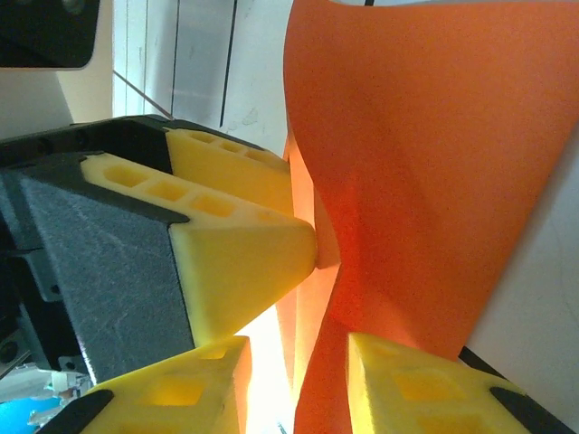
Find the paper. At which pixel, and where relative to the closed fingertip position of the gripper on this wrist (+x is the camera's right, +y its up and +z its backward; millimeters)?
[434, 163], offset (35, 49, 2)

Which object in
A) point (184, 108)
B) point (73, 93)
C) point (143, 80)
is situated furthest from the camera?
point (73, 93)

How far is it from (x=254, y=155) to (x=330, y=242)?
52 millimetres

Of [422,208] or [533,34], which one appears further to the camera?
[422,208]

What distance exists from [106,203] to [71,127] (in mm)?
60

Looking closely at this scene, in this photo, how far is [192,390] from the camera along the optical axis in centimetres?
7.1

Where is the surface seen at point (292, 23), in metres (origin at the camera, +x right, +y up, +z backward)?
(0.001, 0.072, -0.131)

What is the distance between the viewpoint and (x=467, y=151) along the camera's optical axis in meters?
0.08

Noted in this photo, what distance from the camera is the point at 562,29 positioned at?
67 mm

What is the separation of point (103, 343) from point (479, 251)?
95 mm

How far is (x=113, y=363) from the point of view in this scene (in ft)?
0.30

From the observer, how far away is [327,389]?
0.416ft

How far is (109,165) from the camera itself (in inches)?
3.64

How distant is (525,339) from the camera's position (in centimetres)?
7.7

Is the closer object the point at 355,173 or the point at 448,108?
the point at 448,108

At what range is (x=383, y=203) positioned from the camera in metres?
0.10

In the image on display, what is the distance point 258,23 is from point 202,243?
0.13m

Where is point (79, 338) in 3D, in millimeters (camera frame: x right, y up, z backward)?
(-54, -30, -91)
